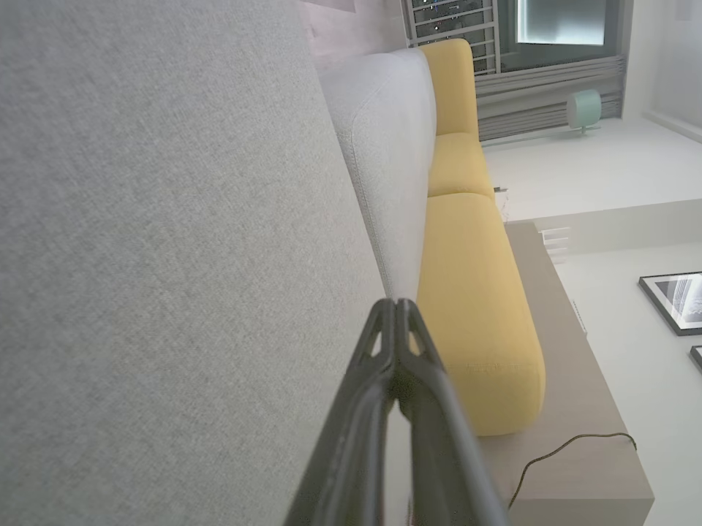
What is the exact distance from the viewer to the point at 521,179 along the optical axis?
2.503 meters

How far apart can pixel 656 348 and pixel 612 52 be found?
3159 millimetres

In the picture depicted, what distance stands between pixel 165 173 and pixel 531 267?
170.0 cm

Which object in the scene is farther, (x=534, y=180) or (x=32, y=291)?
(x=534, y=180)

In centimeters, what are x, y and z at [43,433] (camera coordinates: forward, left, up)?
(12.0, 10.0, -5.6)

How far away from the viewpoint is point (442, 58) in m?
2.559

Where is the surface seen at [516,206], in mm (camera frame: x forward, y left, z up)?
(2155, -1042, 361)

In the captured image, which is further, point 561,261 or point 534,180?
point 534,180

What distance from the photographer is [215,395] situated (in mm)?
185

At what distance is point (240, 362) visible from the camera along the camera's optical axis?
0.664 ft

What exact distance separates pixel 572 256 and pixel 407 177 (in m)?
1.606

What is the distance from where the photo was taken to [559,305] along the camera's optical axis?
1320 millimetres

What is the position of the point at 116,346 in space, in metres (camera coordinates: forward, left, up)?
(0.144, 0.089, -0.032)

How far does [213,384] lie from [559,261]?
7.275 ft

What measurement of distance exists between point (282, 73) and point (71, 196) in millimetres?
212

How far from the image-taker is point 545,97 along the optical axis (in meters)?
3.290

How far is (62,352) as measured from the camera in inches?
5.01

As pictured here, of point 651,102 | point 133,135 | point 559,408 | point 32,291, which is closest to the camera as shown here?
point 32,291

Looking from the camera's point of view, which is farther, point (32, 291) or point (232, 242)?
point (232, 242)

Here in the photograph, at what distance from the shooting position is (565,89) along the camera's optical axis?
3.214 m

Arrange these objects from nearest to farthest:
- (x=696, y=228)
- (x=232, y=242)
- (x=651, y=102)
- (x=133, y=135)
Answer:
(x=133, y=135) < (x=232, y=242) < (x=696, y=228) < (x=651, y=102)

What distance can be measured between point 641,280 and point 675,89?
88.48 inches

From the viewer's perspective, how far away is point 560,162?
2579mm
